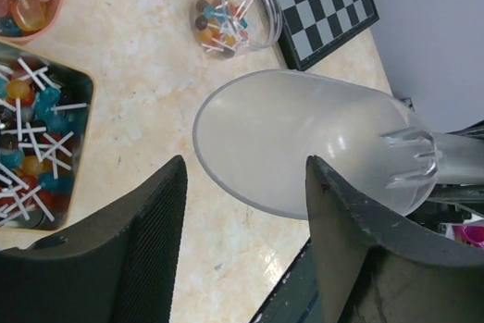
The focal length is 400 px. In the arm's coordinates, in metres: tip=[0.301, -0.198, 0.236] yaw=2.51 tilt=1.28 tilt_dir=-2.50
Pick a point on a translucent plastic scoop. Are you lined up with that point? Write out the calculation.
Translucent plastic scoop: pixel (281, 115)
Going straight down, the gripper lands at: (53, 196)
Error right in the image ≈ 0.019 m
Error up in the image ≈ 0.024 m
Image right, in the arm's axes = (cos(yaw), sin(yaw)) = (cos(2.51), sin(2.51)) = (-0.807, 0.590)
Image up, in the arm's axes = (-sin(yaw), cos(yaw)) = (-0.590, -0.807)
Move = error right * image right + error up * image up = 0.019 * (-0.807, 0.590) + 0.024 * (-0.590, -0.807) = (-0.029, -0.008) m
New position = tip + move = (0.301, -0.198) + (-0.029, -0.008) = (0.272, -0.206) m
Distance to move = sqrt((-0.029)^2 + (-0.008)^2) = 0.030 m
Lined up (within 0.02 m)? 0.030 >= 0.02, so no
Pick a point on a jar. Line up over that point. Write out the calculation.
Jar: pixel (235, 12)
Going straight down, the gripper lands at: (53, 196)
Error right in the image ≈ 0.165 m
Error up in the image ≈ 0.213 m
Image right, in the arm's axes = (cos(yaw), sin(yaw)) = (cos(2.51), sin(2.51)) = (-0.807, 0.590)
Image up, in the arm's axes = (-sin(yaw), cos(yaw)) = (-0.590, -0.807)
Move = error right * image right + error up * image up = 0.165 * (-0.807, 0.590) + 0.213 * (-0.590, -0.807) = (-0.259, -0.075) m
New position = tip + move = (0.301, -0.198) + (-0.259, -0.075) = (0.042, -0.273) m
Distance to move = sqrt((-0.259)^2 + (-0.075)^2) = 0.270 m
Lined up to begin with (within 0.02 m)? 0.270 >= 0.02, so no
